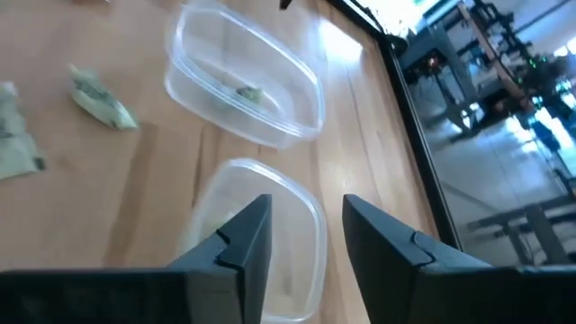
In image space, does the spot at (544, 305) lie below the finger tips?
yes

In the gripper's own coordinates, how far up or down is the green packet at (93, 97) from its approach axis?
1.1 inches up

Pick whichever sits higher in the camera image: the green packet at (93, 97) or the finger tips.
the green packet at (93, 97)

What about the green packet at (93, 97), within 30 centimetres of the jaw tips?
yes

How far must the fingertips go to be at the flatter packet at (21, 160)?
approx 6.2 inches

